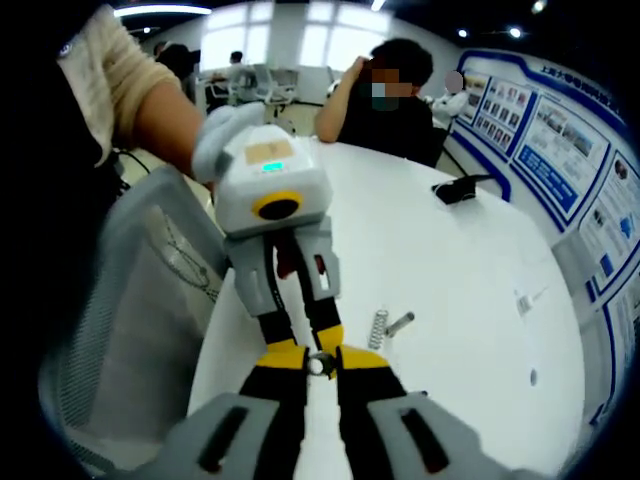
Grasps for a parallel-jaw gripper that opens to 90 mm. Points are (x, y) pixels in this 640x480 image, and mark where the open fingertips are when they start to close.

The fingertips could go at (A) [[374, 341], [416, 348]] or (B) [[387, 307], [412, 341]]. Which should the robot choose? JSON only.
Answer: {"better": "B", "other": "misses"}

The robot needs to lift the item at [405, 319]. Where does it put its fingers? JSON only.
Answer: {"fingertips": [[379, 328], [416, 325]]}

